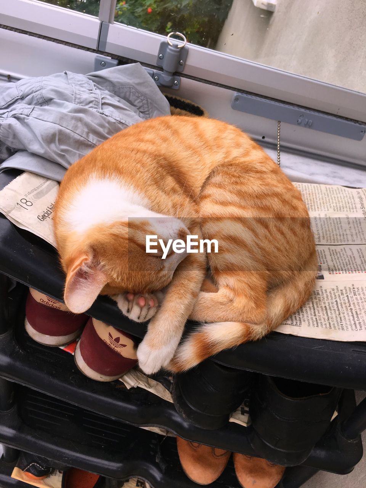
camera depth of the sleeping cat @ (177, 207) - 68.2 centimetres.
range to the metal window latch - 89.1 centimetres.
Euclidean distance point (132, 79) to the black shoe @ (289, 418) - 55.1 centimetres.
